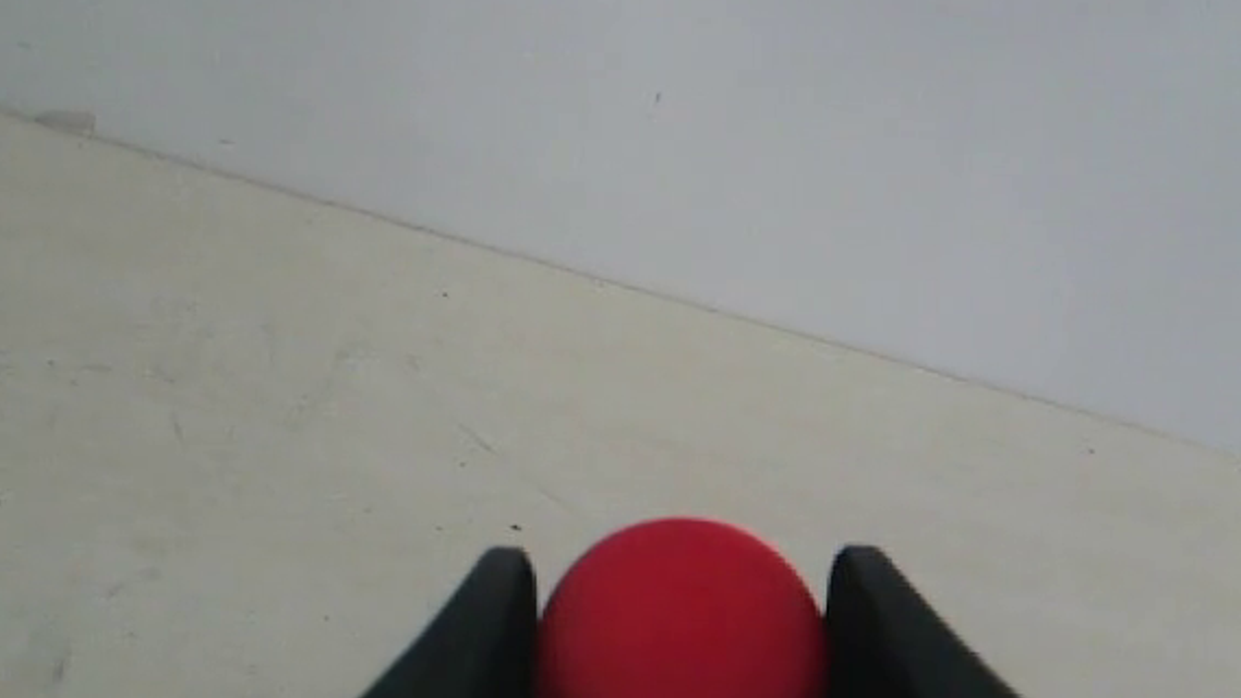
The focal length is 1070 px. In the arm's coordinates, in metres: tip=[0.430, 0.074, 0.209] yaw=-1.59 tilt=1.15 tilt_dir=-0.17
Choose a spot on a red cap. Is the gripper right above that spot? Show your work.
Red cap: at (681, 679)
Where the gripper would land: (683, 625)
Error right in the picture ≈ -0.004 m
Error up in the picture ≈ -0.012 m
Picture right, in the arm's axes = (cos(yaw), sin(yaw)) = (cos(-1.59), sin(-1.59)) = (-0.019, -1.000)
Picture up, in the arm's axes = (-sin(yaw), cos(yaw)) = (1.000, -0.019)
Move = error right × picture right + error up × picture up = -0.004 × (-0.019, -1.000) + (-0.012) × (1.000, -0.019) = (-0.012, 0.004) m
New position = tip + move = (0.430, 0.074) + (-0.012, 0.004) = (0.418, 0.078) m
Length of the move = √((-0.012)² + 0.004²) = 0.013 m
Lined up (within 0.02 m)? 0.013 < 0.02, so yes
